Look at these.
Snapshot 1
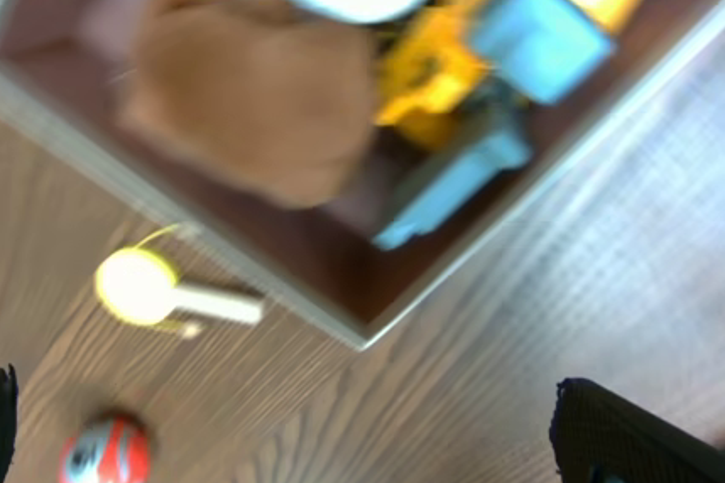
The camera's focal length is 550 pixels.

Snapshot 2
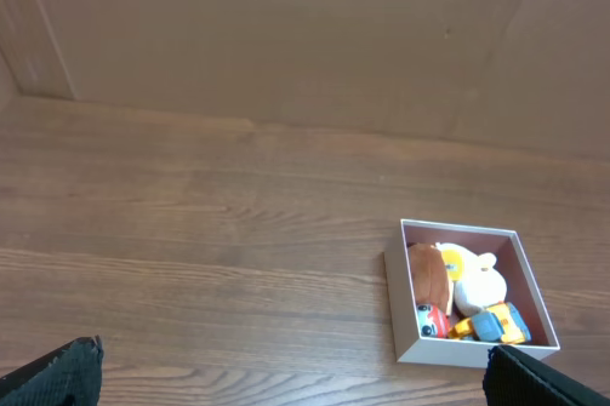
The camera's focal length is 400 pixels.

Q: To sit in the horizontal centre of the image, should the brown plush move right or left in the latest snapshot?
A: Left
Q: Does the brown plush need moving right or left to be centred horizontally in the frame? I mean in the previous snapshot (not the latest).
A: Right
